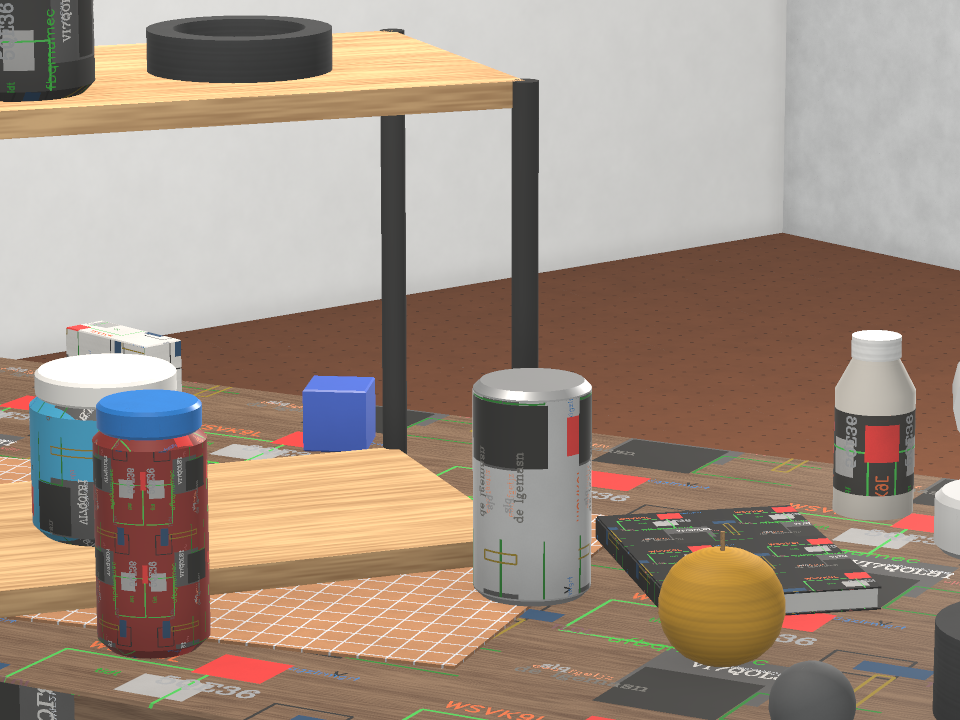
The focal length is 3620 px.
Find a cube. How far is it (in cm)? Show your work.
Pixel: (338, 413)
Opposite edges: (339, 376), (339, 451)
Span in the image = 451 − 376 = 75 px
True span ≈ 5.0 cm
Distance = focal length × true span ÷ span in the image = 3620 × 5.0 ÷ 75 = 241.3 cm
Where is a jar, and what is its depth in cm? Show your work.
Pixel: (151, 524)
Opposite edges: (148, 390), (155, 658)
Span in the image = √((155 − 148)² + (658 − 390)²) = 268 px
True span ≈ 14.1 cm
Distance = focal length × true span ÷ span in the image = 3620 × 14.1 ÷ 268 = 190.5 cm
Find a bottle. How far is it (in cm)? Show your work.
Pixel: (874, 431)
Opposite edges: (872, 519), (876, 330)
Span in the image = √((876 − 872)² + (519 − 330)²) = 189 px
True span ≈ 11.4 cm
Distance = focal length × true span ÷ span in the image = 3620 × 11.4 ÷ 189 = 218.3 cm
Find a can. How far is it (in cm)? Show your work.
Pixel: (532, 486)
Opposite edges: (532, 368), (532, 605)
Span in the image = 605 − 368 = 237 px
True span ≈ 13.2 cm
Distance = focal length × true span ÷ span in the image = 3620 × 13.2 ÷ 237 = 201.6 cm
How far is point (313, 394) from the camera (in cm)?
233.5
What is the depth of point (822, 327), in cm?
552.4
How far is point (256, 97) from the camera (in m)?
1.972
